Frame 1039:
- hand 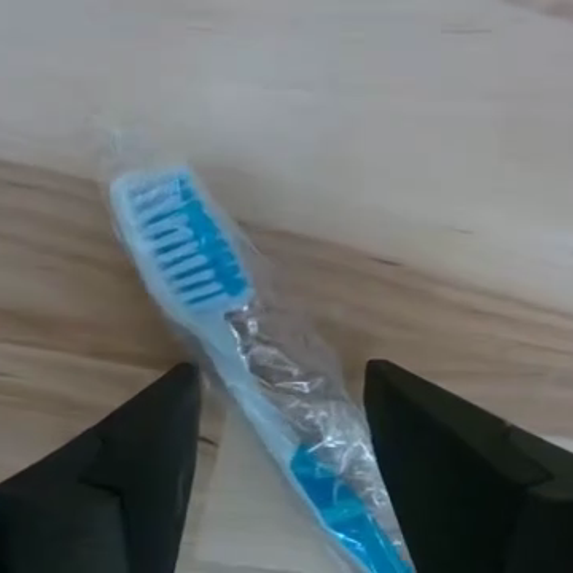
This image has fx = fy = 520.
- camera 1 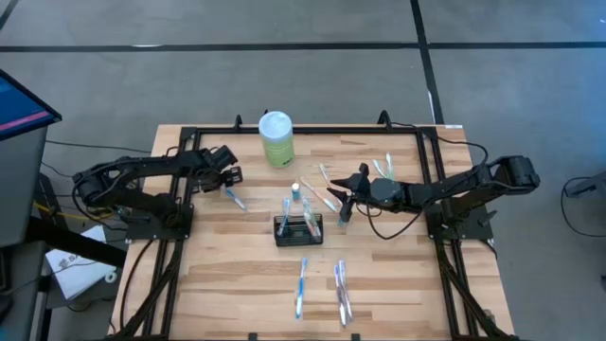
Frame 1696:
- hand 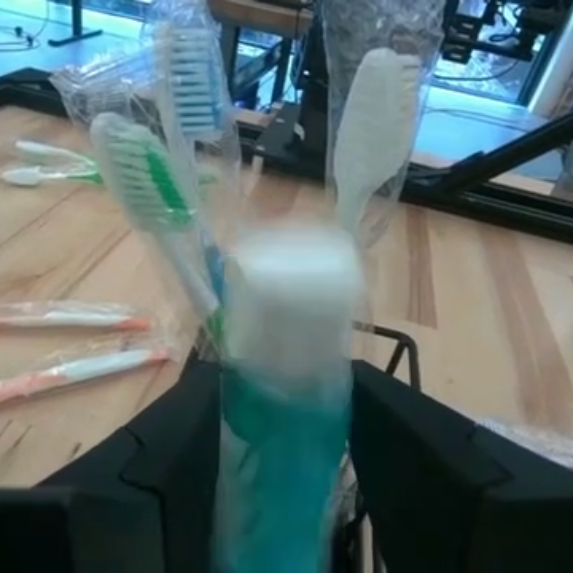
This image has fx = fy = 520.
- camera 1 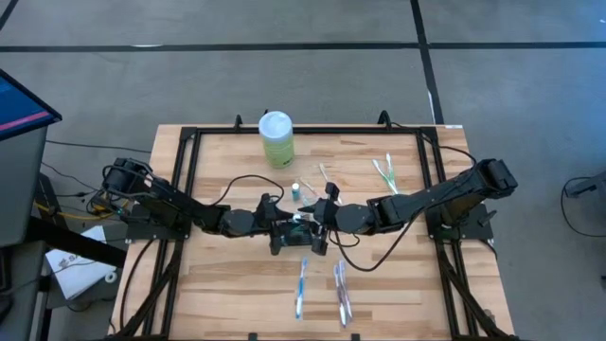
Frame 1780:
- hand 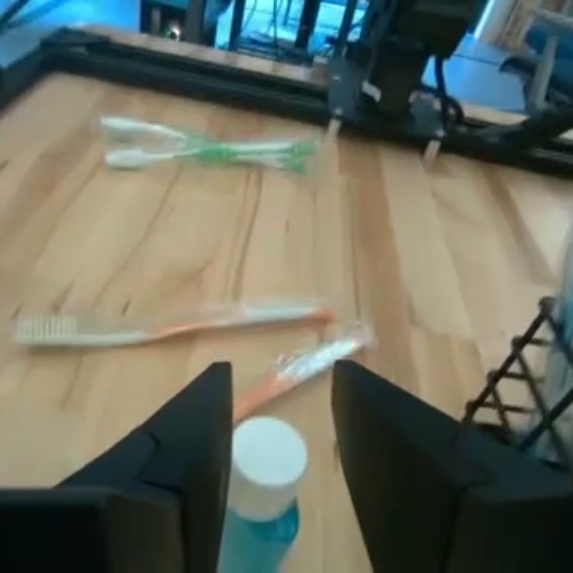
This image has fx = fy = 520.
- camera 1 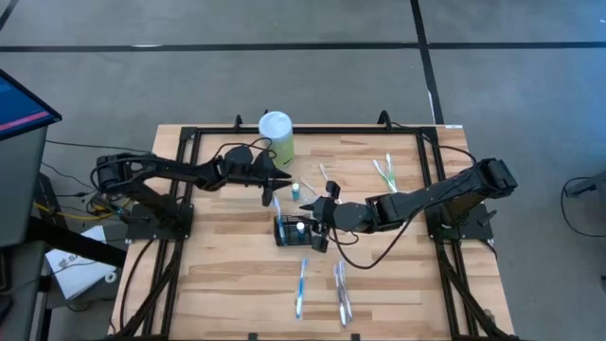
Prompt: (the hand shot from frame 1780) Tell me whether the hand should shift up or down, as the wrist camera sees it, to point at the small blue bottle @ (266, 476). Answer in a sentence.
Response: It's down.

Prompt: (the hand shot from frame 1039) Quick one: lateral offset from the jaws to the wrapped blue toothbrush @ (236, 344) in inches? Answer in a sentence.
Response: I'd say 0.4 in to the left.

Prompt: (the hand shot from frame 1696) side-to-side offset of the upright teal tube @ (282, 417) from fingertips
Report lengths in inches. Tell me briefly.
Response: About 0.1 in to the left, I think.

